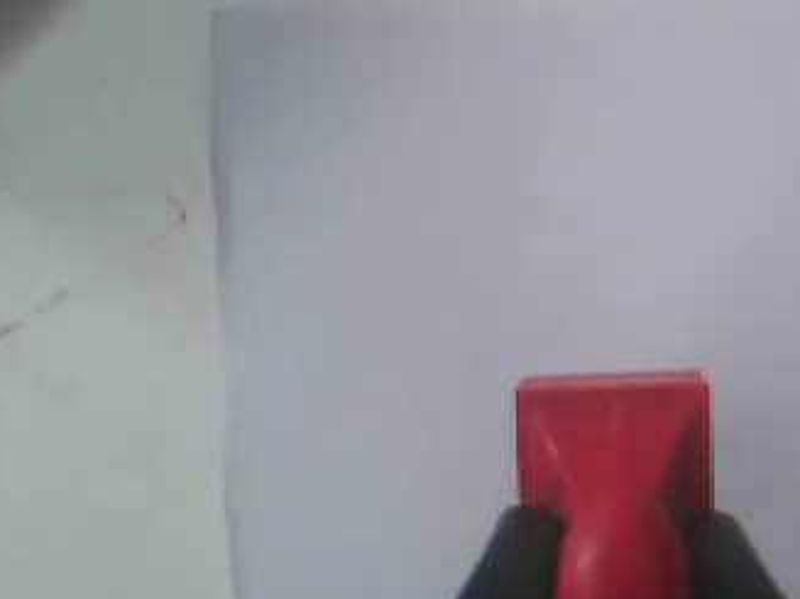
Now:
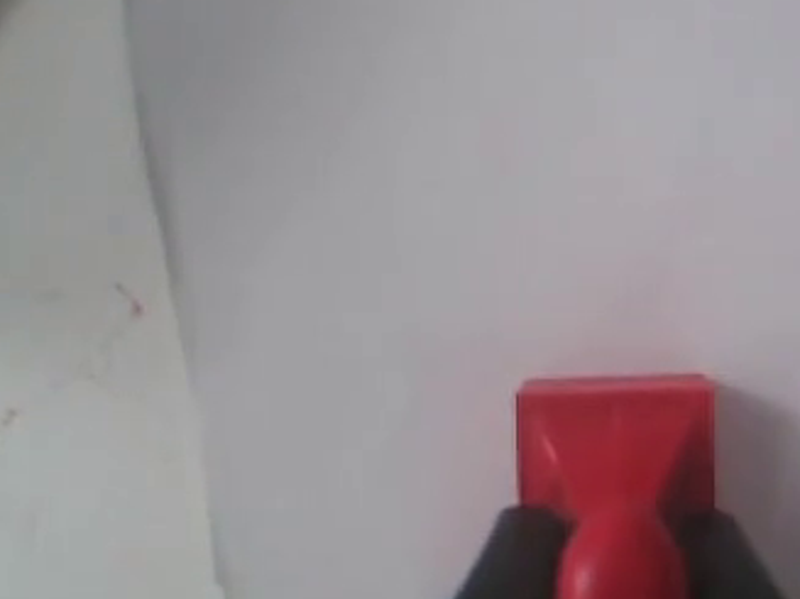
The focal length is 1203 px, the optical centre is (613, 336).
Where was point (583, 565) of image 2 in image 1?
moved
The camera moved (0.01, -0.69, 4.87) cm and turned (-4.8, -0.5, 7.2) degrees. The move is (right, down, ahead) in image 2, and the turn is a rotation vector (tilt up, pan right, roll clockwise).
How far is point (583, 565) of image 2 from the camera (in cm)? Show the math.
Match in image 1: it moved, so can't triangulate
Depth: about 9.9 cm
